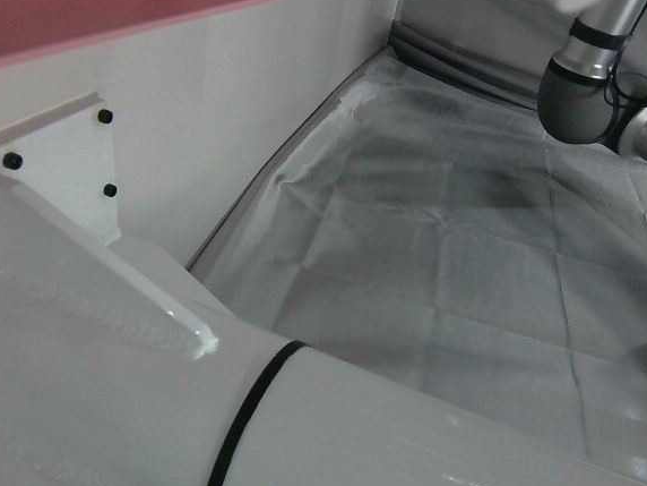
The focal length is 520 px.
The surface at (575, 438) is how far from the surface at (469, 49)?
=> 40.0 inches.
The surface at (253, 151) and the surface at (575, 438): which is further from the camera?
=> The surface at (253, 151).
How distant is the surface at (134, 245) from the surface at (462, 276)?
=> 18.6 inches.
